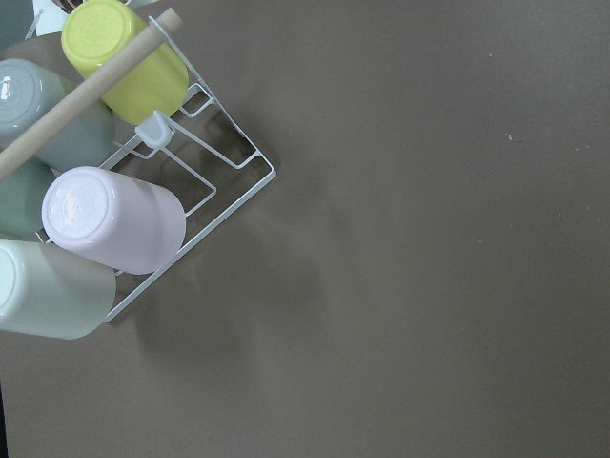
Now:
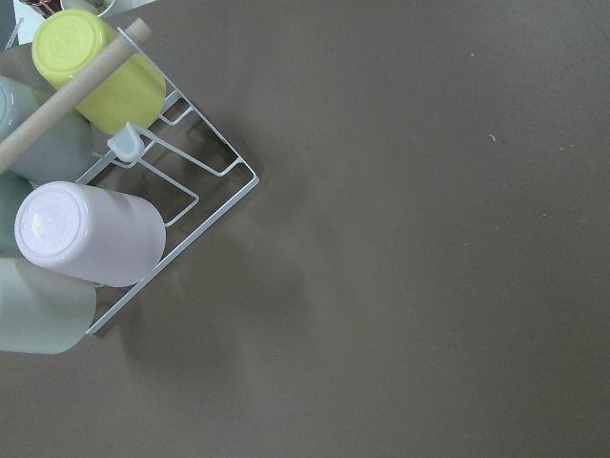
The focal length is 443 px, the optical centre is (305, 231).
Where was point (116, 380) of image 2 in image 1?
[130, 368]
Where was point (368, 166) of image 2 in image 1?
[385, 162]
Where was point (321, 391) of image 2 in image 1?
[334, 384]
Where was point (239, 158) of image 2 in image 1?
[257, 152]
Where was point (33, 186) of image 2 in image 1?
[56, 173]
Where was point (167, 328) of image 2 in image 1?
[181, 318]
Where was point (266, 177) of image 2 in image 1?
[283, 171]
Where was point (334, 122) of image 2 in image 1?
[351, 118]
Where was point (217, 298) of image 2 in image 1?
[232, 289]
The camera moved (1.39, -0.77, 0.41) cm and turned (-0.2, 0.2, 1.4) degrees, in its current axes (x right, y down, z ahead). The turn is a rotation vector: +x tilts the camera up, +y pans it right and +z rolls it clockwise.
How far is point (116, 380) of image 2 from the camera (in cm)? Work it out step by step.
Same point in image 1: (130, 368)
Lens distortion: small
Corrected for the turn = (130, 368) rotated by (0.2, -0.2, -1.4) degrees = (132, 371)
Shift in x = 132 − 116 = 16 px
Pixels from centre = 132 − 305 = -173 px
Depth = (focal length × move right − pixels from centre × move ahead) / shift = (443 × 1.39 − (-173) × 0.41) / 16 = (615.77 − (-70.93)) / 16 = 686.7 / 16 = 42.9 cm
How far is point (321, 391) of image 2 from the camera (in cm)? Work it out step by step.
Same point in image 1: (334, 384)
Lens distortion: small
Corrected for the turn = (334, 384) rotated by (0.2, -0.2, -1.4) degrees = (336, 382)
Shift in x = 336 − 321 = 15 px
Pixels from centre = 336 − 305 = 31 px
Depth = (focal length × move right − pixels from centre × move ahead) / shift = (443 × 1.39 − 31 × 0.41) / 15 = (615.77 − 12.71) / 15 = 603.06 / 15 = 40.2 cm
